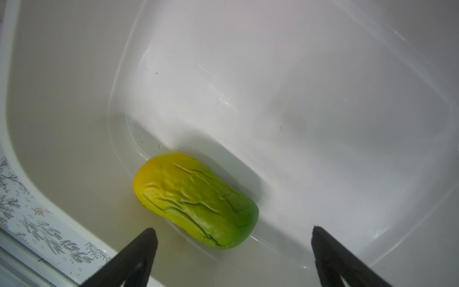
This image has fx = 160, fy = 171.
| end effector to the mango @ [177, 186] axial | 1.8 in |
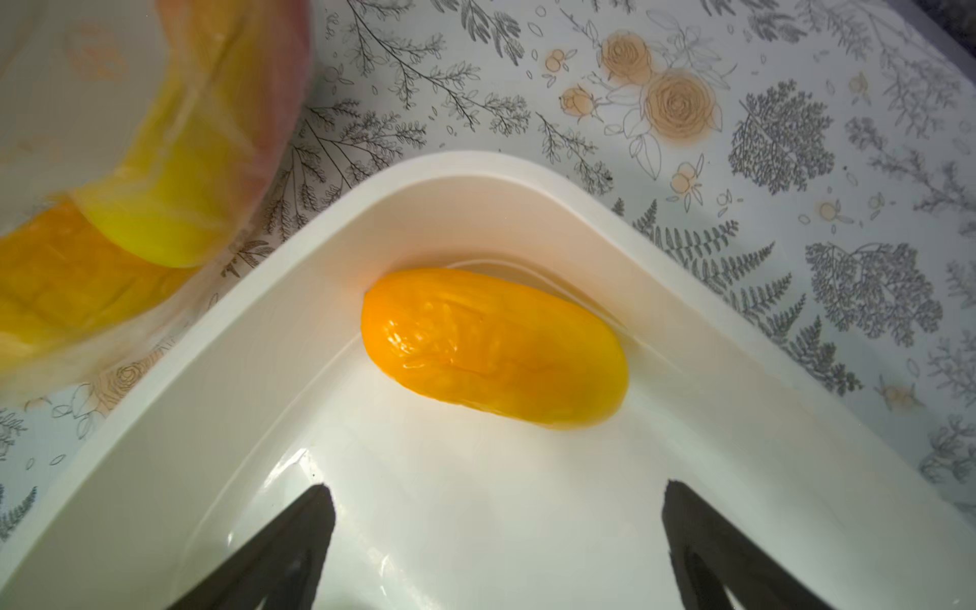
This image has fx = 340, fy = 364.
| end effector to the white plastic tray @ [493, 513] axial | 2.0 in |
